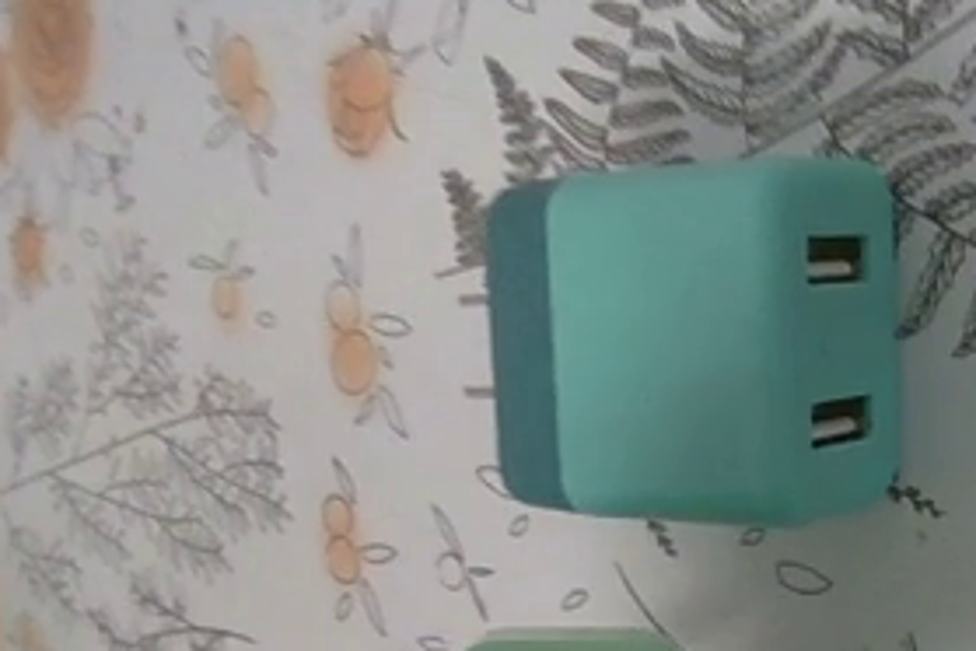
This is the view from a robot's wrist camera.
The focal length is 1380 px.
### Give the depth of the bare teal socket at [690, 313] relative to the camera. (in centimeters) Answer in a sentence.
Looking through the camera, the bare teal socket at [690, 313] is about 15.0 cm away.

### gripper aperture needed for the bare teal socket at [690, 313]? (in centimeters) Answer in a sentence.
The physical width of the bare teal socket at [690, 313] comes out to 4.8 cm.

